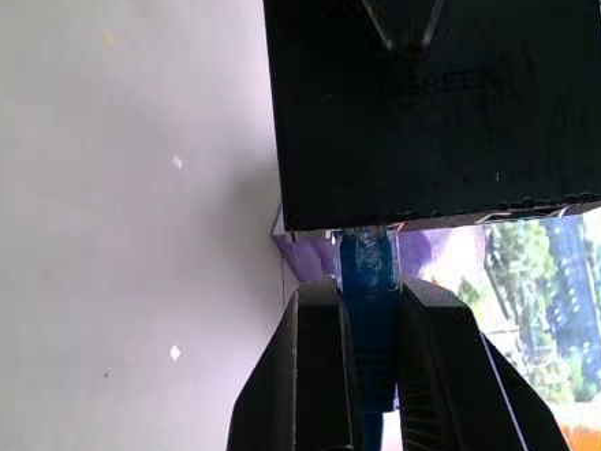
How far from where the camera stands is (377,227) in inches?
3.63

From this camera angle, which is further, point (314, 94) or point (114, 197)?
point (114, 197)

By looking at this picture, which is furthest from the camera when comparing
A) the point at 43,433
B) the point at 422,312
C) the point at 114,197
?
the point at 114,197

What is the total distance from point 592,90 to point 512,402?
0.054 metres

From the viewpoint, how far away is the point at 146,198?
257 millimetres

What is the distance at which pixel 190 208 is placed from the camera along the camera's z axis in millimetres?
285

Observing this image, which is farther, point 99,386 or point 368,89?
point 99,386

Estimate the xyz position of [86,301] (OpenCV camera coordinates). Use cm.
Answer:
(-8.6, 3.1, 21.1)

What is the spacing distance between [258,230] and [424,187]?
25.5 centimetres

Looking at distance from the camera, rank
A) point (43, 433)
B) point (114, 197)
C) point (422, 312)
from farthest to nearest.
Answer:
point (114, 197) → point (43, 433) → point (422, 312)

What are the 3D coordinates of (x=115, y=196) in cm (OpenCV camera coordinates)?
(-8.3, -1.3, 23.9)

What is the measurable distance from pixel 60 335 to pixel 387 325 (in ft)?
0.499

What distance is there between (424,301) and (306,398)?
0.027 metres

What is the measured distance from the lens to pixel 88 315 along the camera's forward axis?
21.1 centimetres

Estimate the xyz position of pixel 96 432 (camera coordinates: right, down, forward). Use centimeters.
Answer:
(-8.0, 8.1, 20.2)

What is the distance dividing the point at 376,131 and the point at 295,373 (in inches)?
1.69

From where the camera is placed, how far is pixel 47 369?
0.620 feet

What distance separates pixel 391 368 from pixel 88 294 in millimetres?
159

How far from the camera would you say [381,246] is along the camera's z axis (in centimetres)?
9.3

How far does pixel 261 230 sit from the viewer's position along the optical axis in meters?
0.342

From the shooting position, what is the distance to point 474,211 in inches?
3.51

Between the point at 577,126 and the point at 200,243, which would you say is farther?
the point at 200,243

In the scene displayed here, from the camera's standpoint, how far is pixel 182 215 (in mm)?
278
